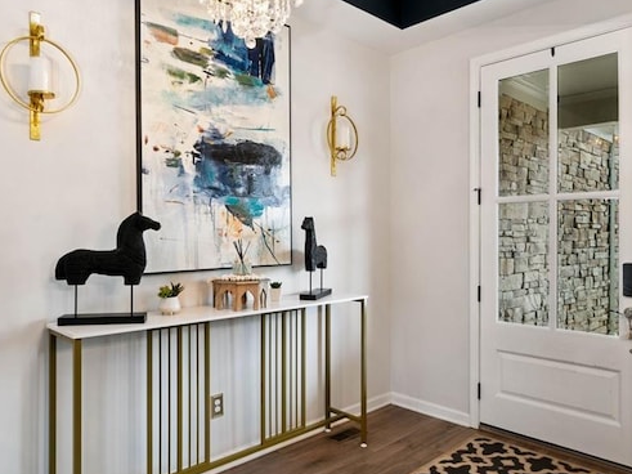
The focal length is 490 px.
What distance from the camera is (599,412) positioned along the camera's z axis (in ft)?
8.86

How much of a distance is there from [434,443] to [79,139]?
2.55m

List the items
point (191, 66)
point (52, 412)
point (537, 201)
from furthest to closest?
1. point (537, 201)
2. point (191, 66)
3. point (52, 412)

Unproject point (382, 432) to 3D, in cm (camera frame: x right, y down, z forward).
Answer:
(42, 123, 310)

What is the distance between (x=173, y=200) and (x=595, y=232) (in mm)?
2253

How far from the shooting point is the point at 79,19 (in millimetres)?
2100

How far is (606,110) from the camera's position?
270cm

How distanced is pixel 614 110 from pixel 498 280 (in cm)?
113

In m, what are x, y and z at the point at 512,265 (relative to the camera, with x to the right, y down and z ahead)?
(1.20, 0.18, 3.04)

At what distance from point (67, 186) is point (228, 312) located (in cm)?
90

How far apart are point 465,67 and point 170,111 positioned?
6.50 feet

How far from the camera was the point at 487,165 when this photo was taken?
3154 mm

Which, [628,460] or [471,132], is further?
[471,132]

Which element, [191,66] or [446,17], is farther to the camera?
[446,17]

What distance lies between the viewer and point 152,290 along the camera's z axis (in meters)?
2.31

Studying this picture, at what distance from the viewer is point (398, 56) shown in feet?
12.0

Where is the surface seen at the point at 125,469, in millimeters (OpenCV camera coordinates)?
(-886, 1080, 2223)

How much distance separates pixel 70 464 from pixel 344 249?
200 cm

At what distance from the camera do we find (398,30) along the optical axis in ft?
10.7

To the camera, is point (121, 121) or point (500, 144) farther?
point (500, 144)

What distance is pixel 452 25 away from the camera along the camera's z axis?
3196 millimetres

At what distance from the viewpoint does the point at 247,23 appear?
5.93ft

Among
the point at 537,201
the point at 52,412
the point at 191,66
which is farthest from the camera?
the point at 537,201
